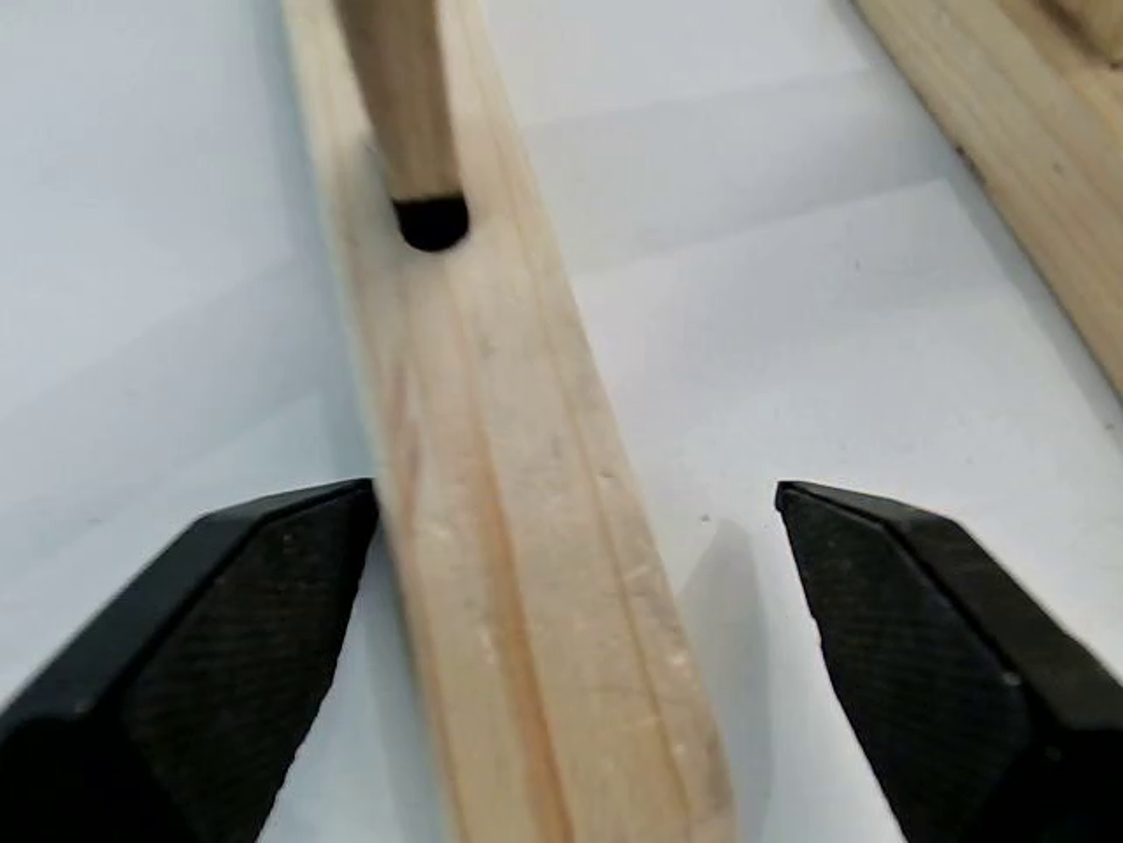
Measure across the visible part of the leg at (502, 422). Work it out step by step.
Actual size ≈ 3.7 cm
Edge pixels: (380, 447), (605, 402)
Apparent size = √((605 - 380)² + (447 - 402)²) = 229 px
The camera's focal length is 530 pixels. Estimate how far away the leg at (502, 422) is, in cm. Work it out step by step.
Distance from the camera = focal length × actual size / apparent size = 530 × 3.7 / 229 = 8.6 cm
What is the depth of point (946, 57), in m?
0.147
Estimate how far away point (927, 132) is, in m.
0.153
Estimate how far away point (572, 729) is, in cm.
7.4
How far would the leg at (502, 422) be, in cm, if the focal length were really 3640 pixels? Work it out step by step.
Distance from the camera = focal length × actual size / apparent size = 3640 × 3.7 / 229 = 58.8 cm
